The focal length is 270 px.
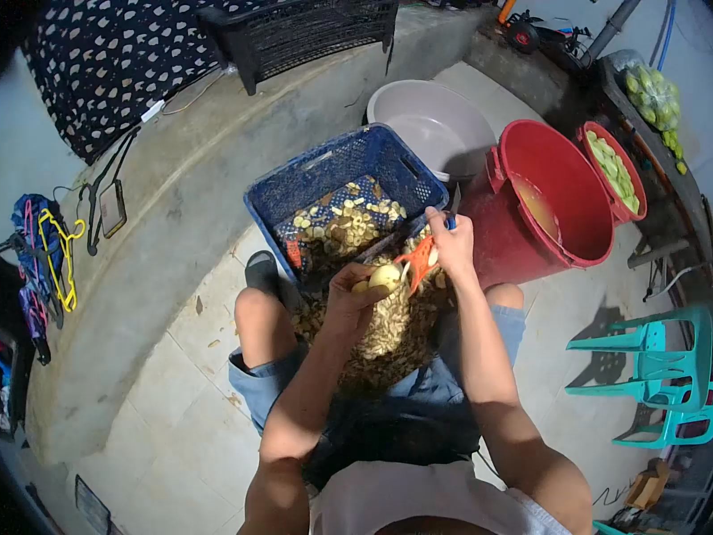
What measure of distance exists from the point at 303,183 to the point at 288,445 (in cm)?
75.1

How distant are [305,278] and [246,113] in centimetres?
57.7

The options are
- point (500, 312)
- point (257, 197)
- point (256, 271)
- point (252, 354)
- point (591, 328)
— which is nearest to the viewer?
point (252, 354)

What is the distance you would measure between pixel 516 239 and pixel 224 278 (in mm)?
930

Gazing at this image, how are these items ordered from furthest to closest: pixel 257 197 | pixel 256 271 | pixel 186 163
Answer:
1. pixel 256 271
2. pixel 257 197
3. pixel 186 163

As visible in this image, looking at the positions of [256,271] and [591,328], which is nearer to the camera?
[256,271]

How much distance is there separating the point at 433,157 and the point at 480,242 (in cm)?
61.9

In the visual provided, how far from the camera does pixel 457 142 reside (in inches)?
44.46

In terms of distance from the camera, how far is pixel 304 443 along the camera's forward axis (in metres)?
0.34

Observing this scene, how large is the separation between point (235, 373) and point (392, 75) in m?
1.20

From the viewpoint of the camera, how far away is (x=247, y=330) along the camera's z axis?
0.41m

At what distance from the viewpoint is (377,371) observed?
814 millimetres

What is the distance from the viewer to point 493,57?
1218 millimetres

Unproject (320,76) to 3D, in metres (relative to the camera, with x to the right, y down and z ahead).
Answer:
(-0.118, -0.565, 0.666)

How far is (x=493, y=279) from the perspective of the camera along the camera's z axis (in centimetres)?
78.5

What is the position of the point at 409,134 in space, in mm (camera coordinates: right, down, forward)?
(244, -630, 1167)

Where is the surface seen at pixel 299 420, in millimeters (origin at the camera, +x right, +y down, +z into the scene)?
(-86, 221, 347)

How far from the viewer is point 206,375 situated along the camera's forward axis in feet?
2.69

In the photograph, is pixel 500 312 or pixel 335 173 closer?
pixel 500 312

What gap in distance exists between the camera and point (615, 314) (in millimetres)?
1072

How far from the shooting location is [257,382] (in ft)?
1.28

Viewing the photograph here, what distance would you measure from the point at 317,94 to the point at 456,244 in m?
0.67

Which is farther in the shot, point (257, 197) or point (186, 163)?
point (257, 197)
